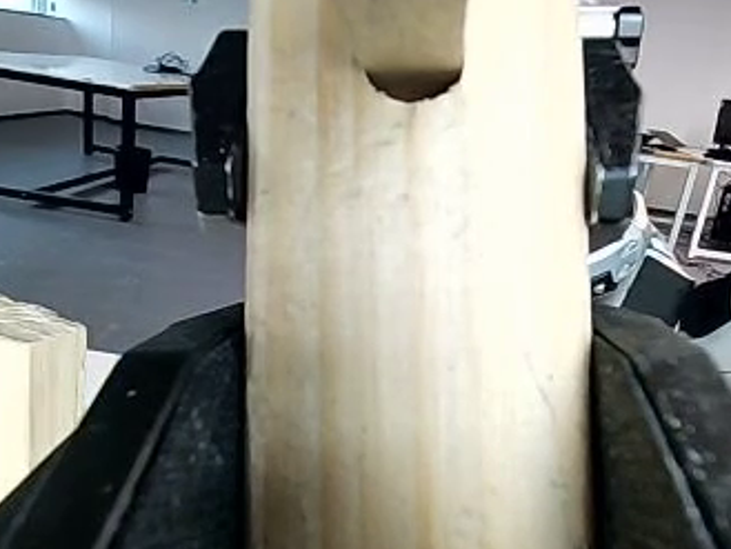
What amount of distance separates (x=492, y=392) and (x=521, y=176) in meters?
0.024

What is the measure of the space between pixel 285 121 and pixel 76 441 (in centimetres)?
3.9

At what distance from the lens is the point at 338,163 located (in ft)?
0.242

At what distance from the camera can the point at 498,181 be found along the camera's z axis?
7.2 cm

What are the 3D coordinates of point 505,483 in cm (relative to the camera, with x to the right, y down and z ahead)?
(1.5, 2.2, 7.1)

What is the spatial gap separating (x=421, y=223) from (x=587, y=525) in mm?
38

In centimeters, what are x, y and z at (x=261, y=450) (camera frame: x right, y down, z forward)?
(-1.2, 2.0, 7.6)

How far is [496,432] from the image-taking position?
71mm

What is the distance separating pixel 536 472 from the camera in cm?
7.1

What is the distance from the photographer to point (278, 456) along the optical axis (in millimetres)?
75

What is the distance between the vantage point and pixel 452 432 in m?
0.071

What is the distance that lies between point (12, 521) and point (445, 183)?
51mm

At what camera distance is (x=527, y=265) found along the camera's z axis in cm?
7.2

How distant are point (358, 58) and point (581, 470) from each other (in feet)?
0.164

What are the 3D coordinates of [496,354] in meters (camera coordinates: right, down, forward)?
(0.014, 0.009, 0.071)

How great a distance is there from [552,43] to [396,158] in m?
0.023

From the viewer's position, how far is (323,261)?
7.4 cm

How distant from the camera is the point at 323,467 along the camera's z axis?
0.074m
